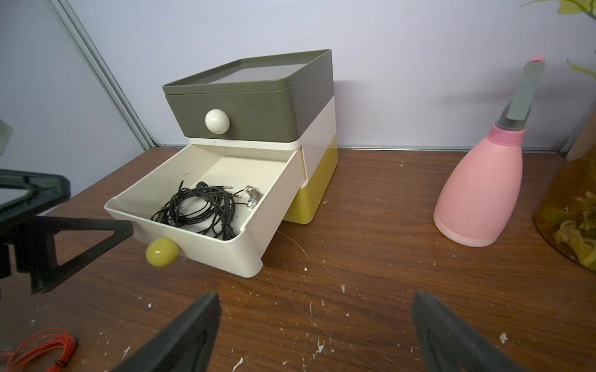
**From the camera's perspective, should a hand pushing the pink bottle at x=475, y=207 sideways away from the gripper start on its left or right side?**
Left

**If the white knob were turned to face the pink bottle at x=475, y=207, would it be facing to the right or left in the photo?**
Right

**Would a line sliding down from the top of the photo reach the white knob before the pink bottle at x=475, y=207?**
Yes

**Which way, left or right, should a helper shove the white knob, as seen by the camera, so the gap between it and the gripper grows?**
Left

